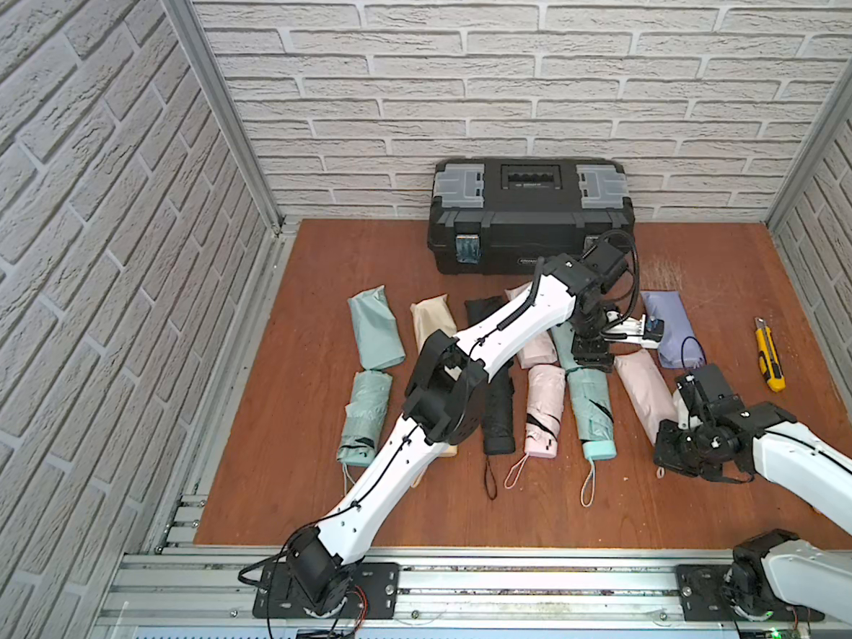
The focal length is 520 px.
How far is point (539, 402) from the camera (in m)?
0.91
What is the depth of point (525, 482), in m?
0.86
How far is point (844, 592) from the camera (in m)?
0.53
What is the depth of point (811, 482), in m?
0.54
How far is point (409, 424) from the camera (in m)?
0.66
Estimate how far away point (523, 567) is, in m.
0.79
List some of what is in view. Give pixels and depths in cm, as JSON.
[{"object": "mint green sleeved umbrella", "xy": [591, 410], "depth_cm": 90.3}, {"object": "aluminium mounting rail", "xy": [435, 593], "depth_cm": 76.7}]
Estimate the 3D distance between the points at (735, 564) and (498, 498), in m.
0.35
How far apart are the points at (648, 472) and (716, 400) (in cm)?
24.2
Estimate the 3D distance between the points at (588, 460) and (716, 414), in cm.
25.8
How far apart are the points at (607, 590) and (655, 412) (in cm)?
28.2
